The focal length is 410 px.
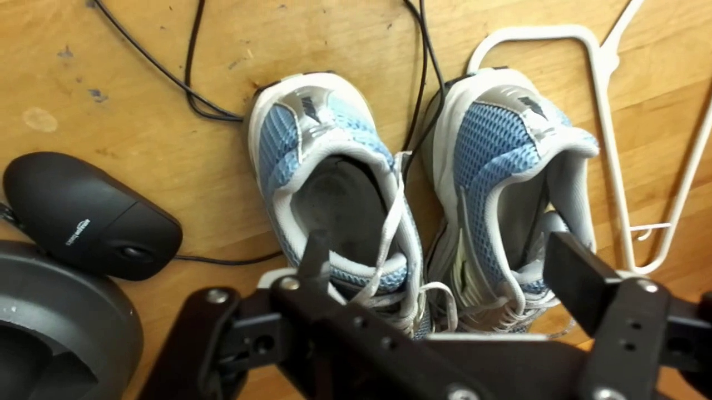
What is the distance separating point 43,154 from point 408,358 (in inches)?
10.45

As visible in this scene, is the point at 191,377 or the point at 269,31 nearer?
the point at 191,377

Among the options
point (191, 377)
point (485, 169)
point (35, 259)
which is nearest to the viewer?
point (191, 377)

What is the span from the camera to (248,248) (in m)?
0.314

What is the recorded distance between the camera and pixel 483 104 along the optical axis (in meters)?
0.250

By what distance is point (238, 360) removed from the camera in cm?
11.1

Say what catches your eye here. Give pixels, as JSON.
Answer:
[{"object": "thin black cable", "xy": [426, 39]}, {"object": "loose white lace", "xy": [391, 221]}]

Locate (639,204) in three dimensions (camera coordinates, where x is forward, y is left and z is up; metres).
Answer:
(0.391, -0.268, -0.002)

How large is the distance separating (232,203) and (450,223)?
16.2 cm

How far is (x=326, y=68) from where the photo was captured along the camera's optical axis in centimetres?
26.9

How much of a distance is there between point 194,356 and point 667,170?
44.1 centimetres

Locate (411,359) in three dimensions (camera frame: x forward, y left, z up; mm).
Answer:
(78, -10, -30)

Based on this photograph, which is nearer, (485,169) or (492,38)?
(485,169)

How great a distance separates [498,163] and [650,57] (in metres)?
0.204

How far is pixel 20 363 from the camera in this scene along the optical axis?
0.861ft

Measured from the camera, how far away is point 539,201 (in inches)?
11.78

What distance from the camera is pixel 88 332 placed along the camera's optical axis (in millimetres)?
261

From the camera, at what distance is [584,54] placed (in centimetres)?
30.9
